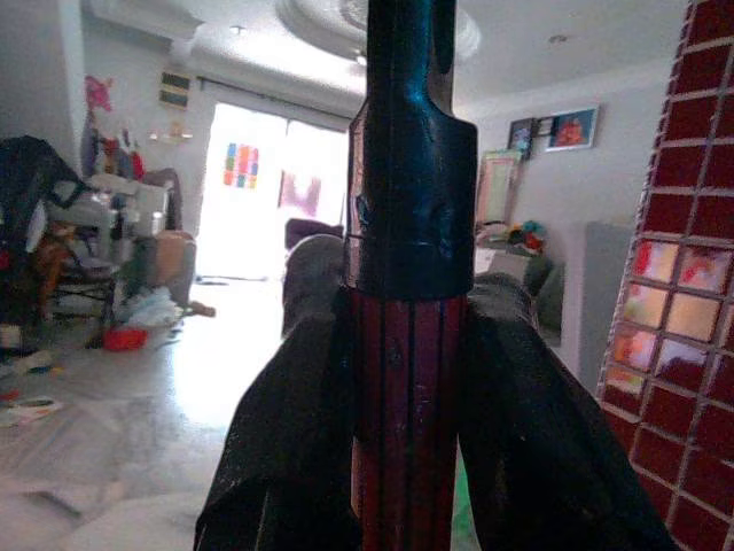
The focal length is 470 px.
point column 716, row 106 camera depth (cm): 47
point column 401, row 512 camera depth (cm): 9
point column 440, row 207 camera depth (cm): 7
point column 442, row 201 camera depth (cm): 7
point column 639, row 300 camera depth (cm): 53
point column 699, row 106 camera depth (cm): 48
